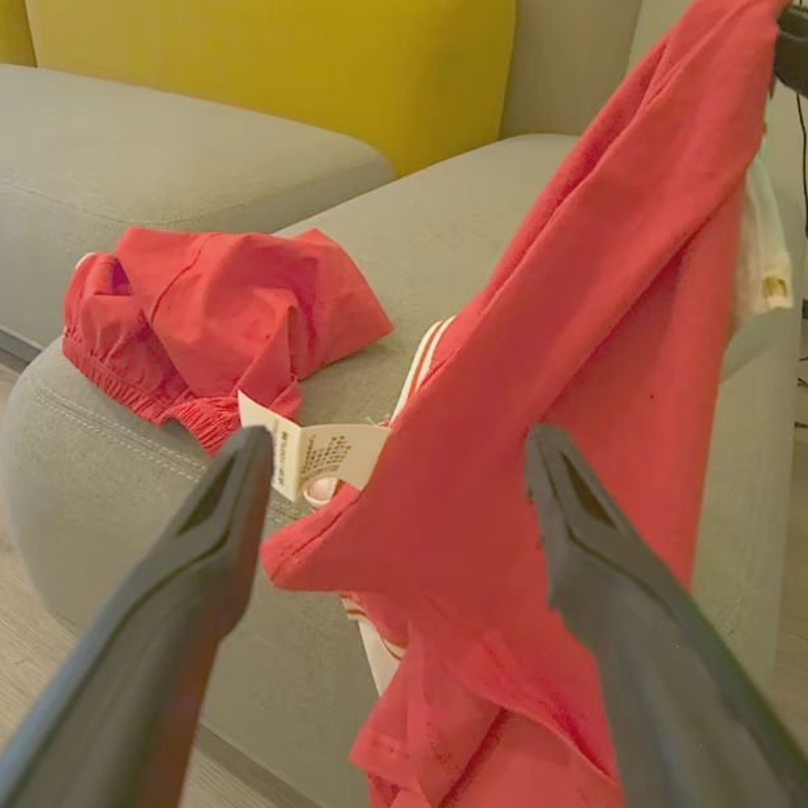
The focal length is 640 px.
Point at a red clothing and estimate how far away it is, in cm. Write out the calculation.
Location: (208, 313)
Opposite edges: (136, 229), (298, 406)
Span in the image = sqrt((298 - 136)**2 + (406 - 229)**2) = 240 px
Real span ~ 15.0 cm
Depth = focal length * real span / span in the image = 640 * 15.0 / 240 = 40.0 cm
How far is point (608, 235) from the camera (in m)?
0.162
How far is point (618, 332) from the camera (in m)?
0.169
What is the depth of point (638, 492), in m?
0.160
